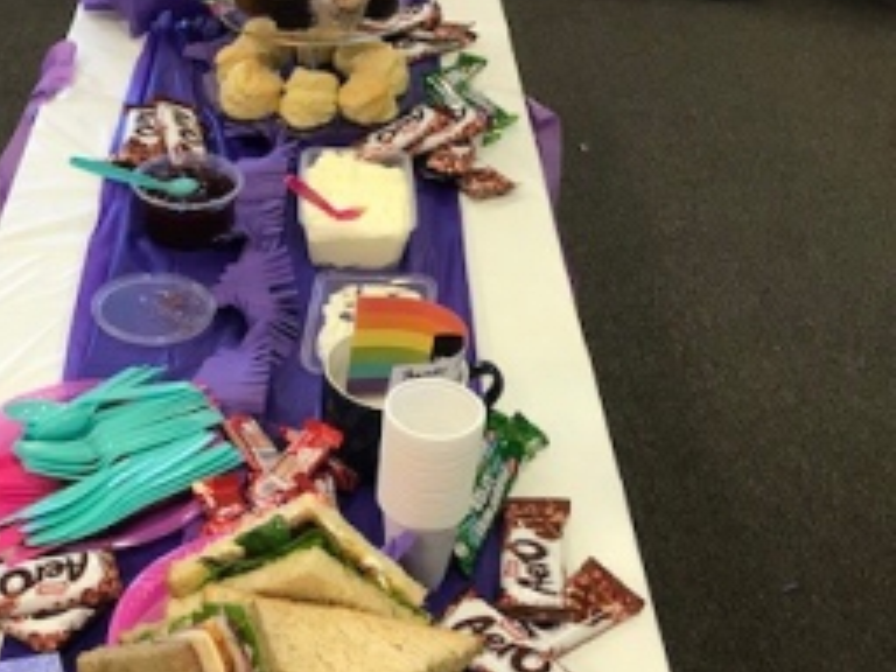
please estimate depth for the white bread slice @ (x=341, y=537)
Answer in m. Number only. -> 0.876
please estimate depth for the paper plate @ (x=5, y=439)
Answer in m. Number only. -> 1.211
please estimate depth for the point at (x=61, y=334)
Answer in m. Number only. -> 1.325
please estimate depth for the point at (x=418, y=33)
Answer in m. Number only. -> 1.717
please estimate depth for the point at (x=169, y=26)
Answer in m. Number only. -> 1.735
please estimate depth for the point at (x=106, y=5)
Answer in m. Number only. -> 1.794
